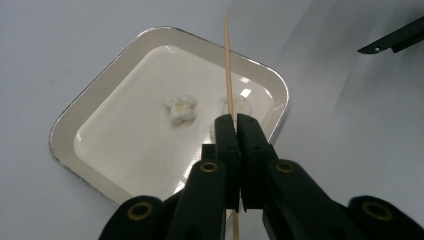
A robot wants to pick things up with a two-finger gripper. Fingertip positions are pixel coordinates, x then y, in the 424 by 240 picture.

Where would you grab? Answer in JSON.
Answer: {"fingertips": [[156, 120], [208, 103]]}

